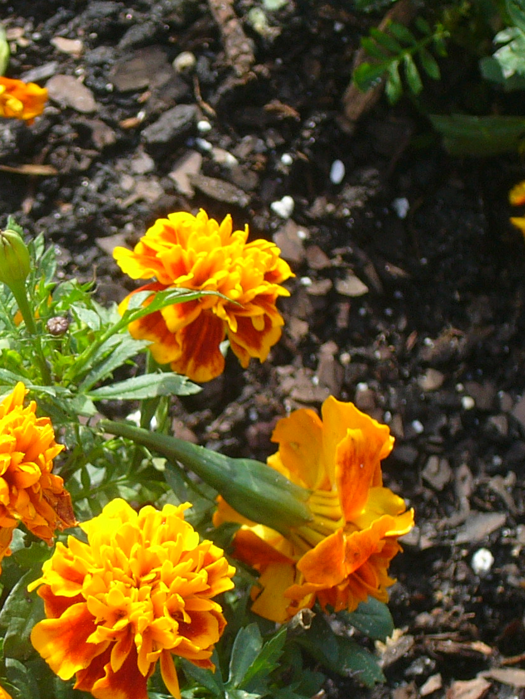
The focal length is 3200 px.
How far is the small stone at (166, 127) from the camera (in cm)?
103.0
